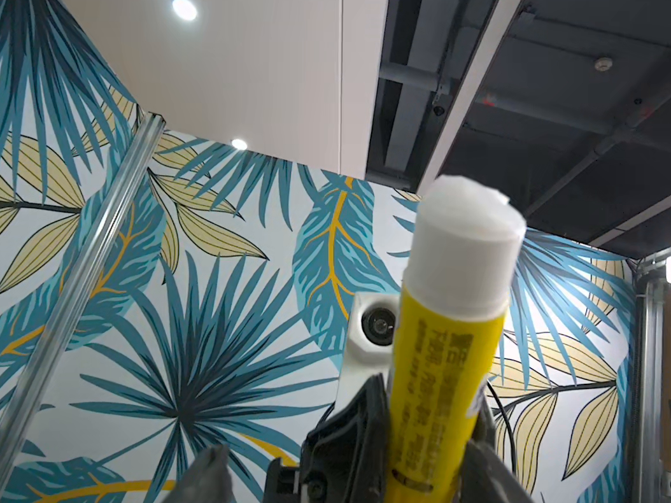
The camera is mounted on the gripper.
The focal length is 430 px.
What's the spacing between the jaw tips and the stick near (447, 355)?
A. 3.2 centimeters
B. 1.6 centimeters
A
